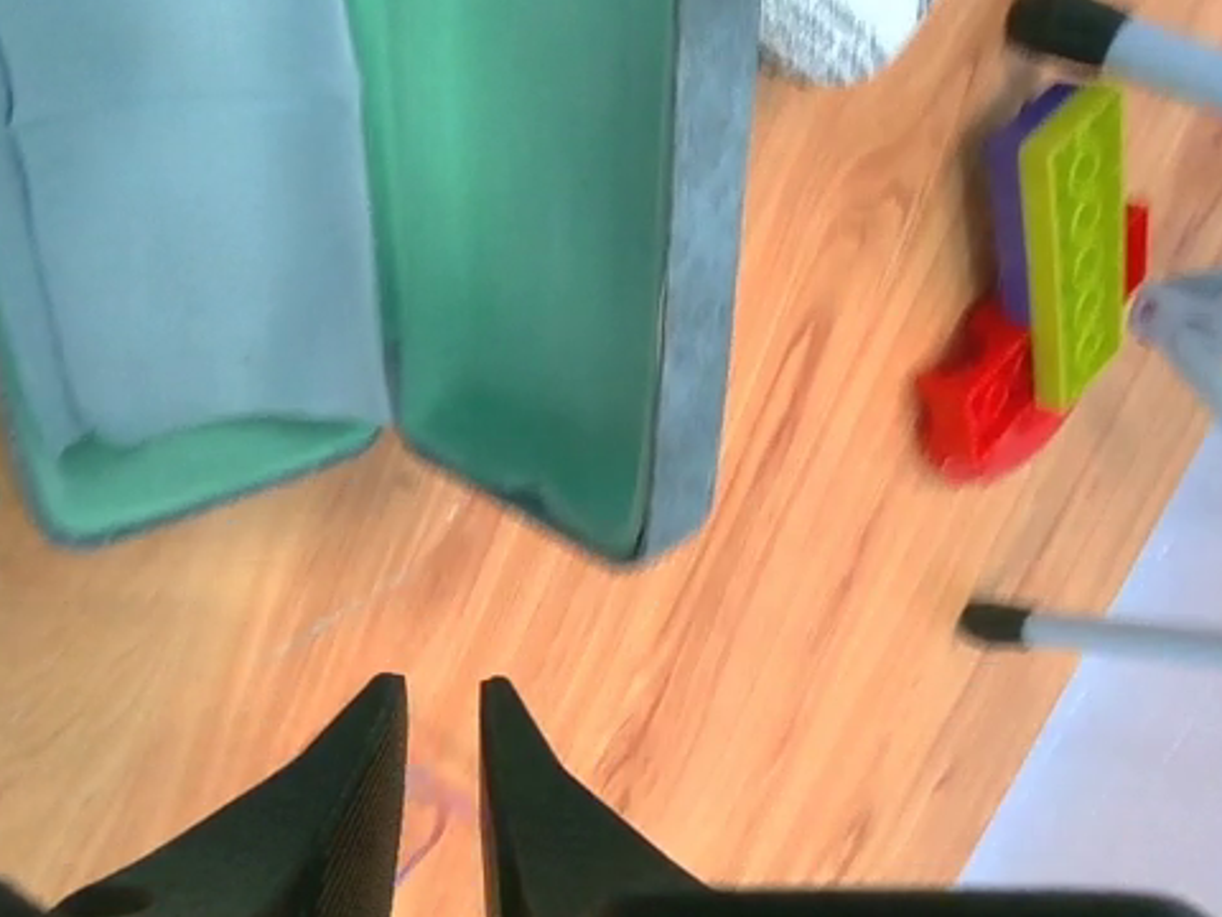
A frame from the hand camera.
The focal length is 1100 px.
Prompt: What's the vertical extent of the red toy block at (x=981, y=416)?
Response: 2.2 centimeters.

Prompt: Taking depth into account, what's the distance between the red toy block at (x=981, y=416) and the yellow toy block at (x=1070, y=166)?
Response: 8.0 centimeters.

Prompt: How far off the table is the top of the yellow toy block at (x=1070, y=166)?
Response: 3.2 centimeters.

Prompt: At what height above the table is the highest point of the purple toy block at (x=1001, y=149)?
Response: 1.9 centimeters.

